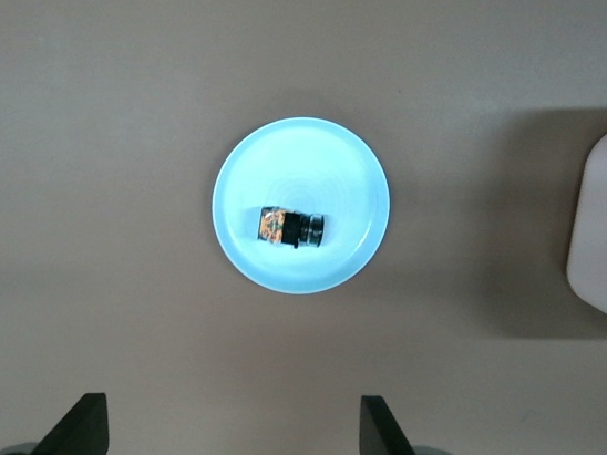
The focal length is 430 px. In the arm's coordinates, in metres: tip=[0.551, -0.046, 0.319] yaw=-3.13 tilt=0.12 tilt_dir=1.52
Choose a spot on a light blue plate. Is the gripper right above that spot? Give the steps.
Light blue plate: pixel (305, 165)
Going straight down, the gripper lands at: (253, 254)
Gap right in the image ≈ 0.056 m
Gap up in the image ≈ 0.095 m
Image right, in the arm's axes = (cos(yaw), sin(yaw)) = (cos(-3.13), sin(-3.13)) = (-1.000, -0.012)
Image up, in the arm's axes = (-sin(yaw), cos(yaw)) = (0.012, -1.000)
Move = gap right × image right + gap up × image up = 0.056 × (-1.000, -0.012) + 0.095 × (0.012, -1.000) = (-0.055, -0.096) m
Target = tip + move = (0.551, -0.046) + (-0.055, -0.096) = (0.496, -0.142) m
Length of the move = √((-0.055)² + (-0.096)²) = 0.111 m
Lined up (within 0.02 m)? 0.111 ≥ 0.02, so no
